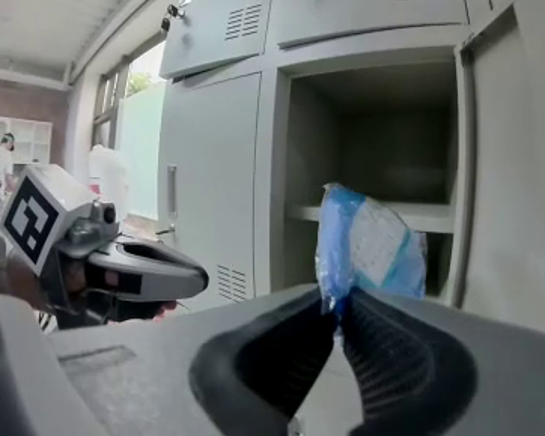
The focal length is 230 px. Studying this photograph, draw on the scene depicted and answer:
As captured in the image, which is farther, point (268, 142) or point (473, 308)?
point (268, 142)

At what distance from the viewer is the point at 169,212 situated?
1.612 ft

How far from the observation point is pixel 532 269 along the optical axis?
9.5 cm

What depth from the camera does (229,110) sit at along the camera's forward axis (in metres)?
0.357

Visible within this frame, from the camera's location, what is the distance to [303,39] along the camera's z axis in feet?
0.839

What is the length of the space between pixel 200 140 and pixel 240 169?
114 mm

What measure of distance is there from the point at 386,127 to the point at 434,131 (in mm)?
140

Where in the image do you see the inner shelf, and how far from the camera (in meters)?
(428, 223), 0.259 meters

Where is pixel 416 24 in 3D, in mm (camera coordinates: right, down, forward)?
(159, -227, 171)

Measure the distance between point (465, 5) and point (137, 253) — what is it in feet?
1.551

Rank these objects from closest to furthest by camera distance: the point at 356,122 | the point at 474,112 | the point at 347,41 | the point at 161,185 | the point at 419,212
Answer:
the point at 474,112, the point at 347,41, the point at 419,212, the point at 161,185, the point at 356,122

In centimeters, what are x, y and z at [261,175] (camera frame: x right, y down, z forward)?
(-1.8, -6.2, 33.5)

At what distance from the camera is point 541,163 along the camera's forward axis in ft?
0.267

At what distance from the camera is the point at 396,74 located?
0.932 ft

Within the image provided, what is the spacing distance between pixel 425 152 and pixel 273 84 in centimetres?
46.9

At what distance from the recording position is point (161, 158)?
0.494 metres

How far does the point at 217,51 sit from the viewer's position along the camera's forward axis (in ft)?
1.134

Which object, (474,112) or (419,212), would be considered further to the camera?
(419,212)
